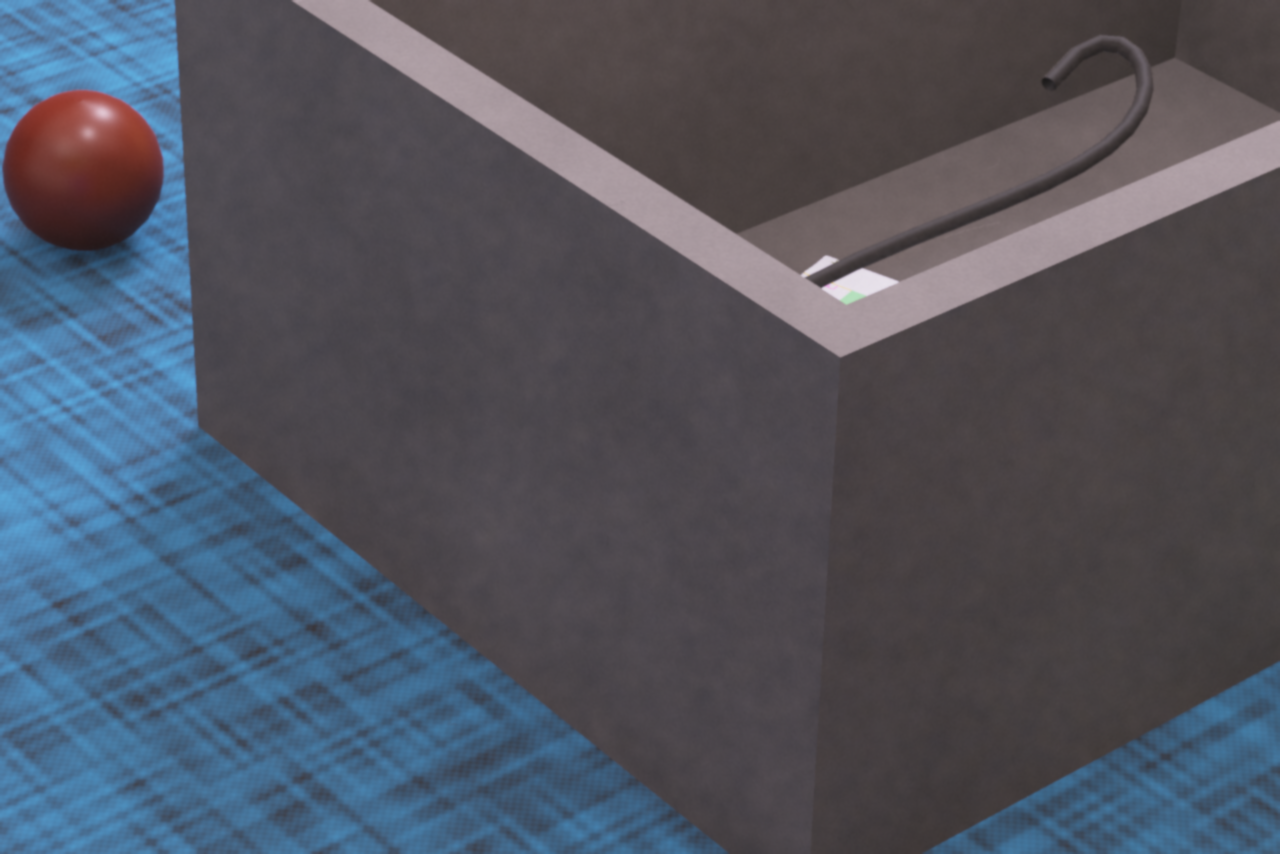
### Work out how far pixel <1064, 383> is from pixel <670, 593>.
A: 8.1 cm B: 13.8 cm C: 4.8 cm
A

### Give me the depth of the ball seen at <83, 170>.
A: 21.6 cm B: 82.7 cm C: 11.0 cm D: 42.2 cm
B

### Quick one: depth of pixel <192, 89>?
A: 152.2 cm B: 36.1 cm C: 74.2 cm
C

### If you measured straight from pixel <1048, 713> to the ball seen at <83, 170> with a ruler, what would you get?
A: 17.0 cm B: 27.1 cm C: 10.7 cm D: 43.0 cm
B

